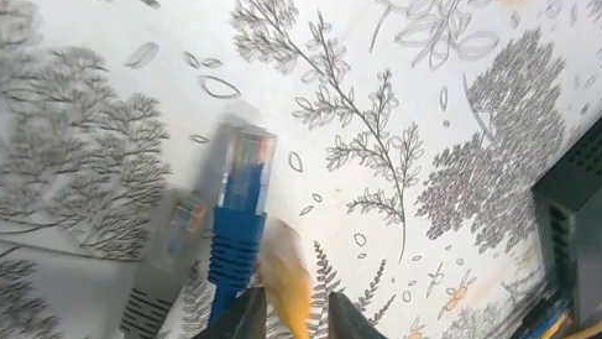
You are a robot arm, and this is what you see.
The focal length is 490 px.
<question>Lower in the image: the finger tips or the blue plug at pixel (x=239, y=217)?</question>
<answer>the finger tips</answer>
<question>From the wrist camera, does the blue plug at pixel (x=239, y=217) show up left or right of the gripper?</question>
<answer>left</answer>
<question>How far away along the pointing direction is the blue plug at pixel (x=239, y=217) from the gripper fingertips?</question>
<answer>around 0.9 centimeters</answer>
